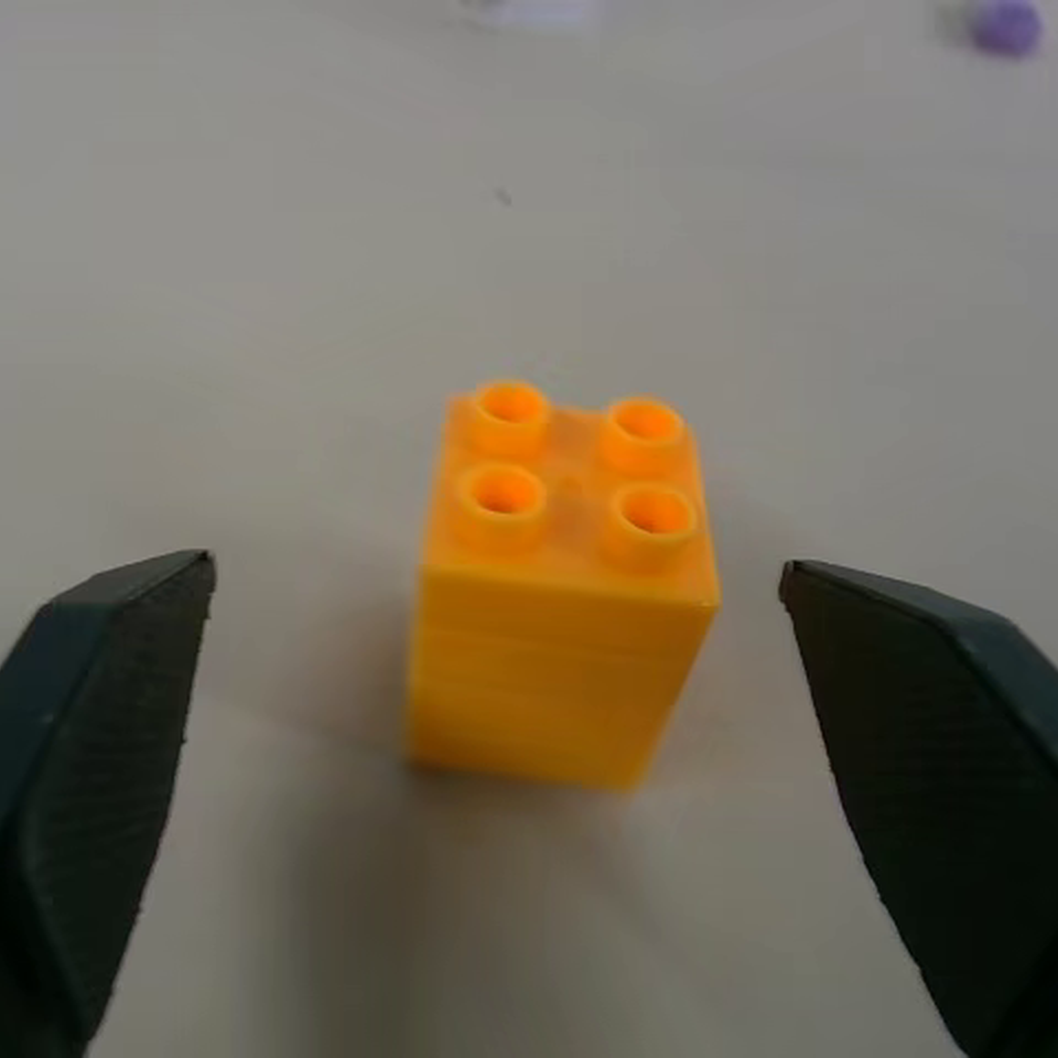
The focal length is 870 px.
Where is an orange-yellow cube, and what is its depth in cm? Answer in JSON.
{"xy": [563, 583], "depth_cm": 10.0}
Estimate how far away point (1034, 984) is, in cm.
6.2
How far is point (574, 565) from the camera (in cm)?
10.2
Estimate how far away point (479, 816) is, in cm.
12.0
